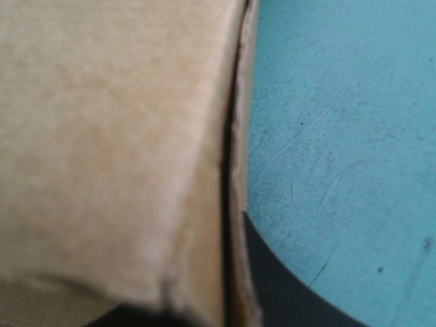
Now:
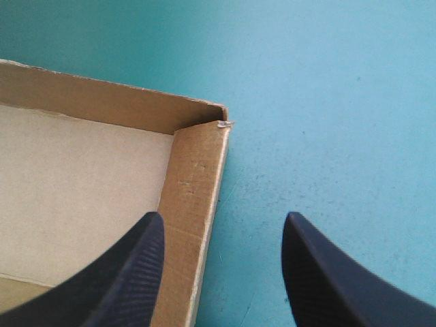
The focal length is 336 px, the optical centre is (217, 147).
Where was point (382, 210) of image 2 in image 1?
out of view
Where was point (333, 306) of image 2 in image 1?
on the gripper
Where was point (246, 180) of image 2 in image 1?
[344, 105]
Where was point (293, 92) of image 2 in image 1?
[423, 9]
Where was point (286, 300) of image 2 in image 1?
[378, 268]
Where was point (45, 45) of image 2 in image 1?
out of view
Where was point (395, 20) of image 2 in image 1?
out of view
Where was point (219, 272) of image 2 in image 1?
[287, 210]
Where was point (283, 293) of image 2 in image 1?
[374, 257]
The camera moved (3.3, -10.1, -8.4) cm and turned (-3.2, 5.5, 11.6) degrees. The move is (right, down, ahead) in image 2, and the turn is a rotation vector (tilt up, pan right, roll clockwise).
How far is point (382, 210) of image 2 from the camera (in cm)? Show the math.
Same point in image 1: out of view, so can't triangulate
Depth by eye ≈ 34.5 cm
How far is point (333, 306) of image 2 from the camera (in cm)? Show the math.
Same point in image 1: it moves with the camera, so can't triangulate
Depth by eye ≈ 7.3 cm
